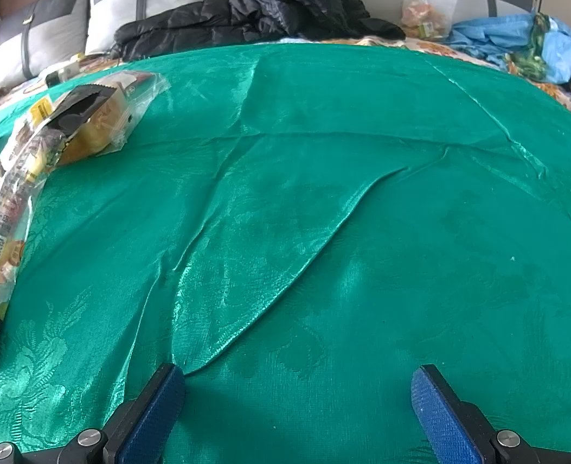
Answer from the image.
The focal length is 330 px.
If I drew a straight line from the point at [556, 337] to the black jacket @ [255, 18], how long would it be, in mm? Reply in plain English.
They're about 978 mm apart.
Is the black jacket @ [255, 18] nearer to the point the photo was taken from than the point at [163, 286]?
nope
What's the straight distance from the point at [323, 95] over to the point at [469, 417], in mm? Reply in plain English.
Roughly 281 mm in a straight line.
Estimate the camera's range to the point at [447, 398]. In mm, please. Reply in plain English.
About 81 mm from the camera.
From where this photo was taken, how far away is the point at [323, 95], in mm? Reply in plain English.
It's about 289 mm away.
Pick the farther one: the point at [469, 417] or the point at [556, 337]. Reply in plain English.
Looks like the point at [556, 337].
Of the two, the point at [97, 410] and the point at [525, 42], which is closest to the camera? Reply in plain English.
That would be the point at [97, 410].
